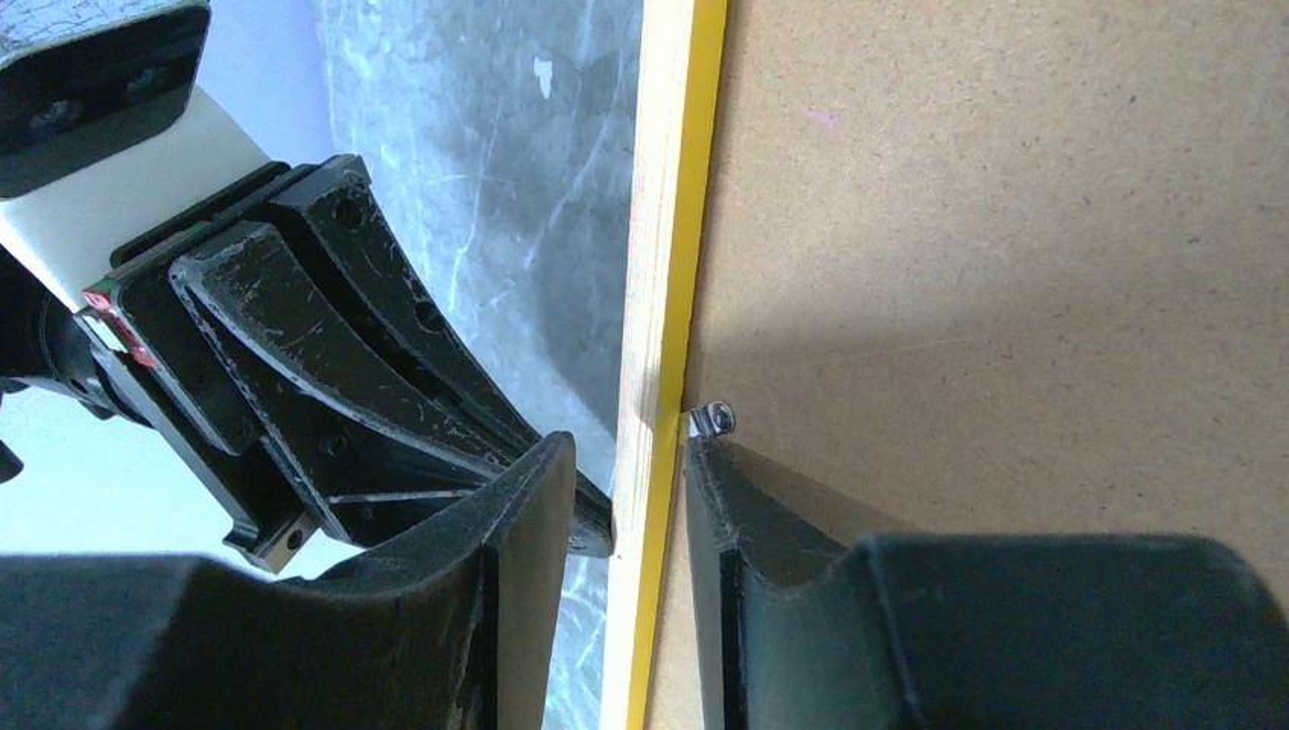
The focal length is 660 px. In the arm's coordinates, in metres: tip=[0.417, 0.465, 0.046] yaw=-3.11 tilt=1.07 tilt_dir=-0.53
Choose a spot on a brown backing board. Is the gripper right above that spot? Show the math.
Brown backing board: at (991, 345)
Going straight down, the gripper lands at: (665, 434)
Offset right in the image: about 0.066 m
Offset up in the image: about 0.041 m
Image right, in the arm's axes = (cos(yaw), sin(yaw)) = (cos(-3.11), sin(-3.11)) = (-1.000, -0.032)
Image up, in the arm's axes = (-sin(yaw), cos(yaw)) = (0.032, -1.000)
Move = offset right * image right + offset up * image up = 0.066 * (-1.000, -0.032) + 0.041 * (0.032, -1.000) = (-0.065, -0.043) m
New position = tip + move = (0.417, 0.465) + (-0.065, -0.043) = (0.352, 0.422) m
Length of the move = sqrt((-0.065)^2 + (-0.043)^2) = 0.078 m
Lined up (within 0.02 m)? 0.078 >= 0.02, so no
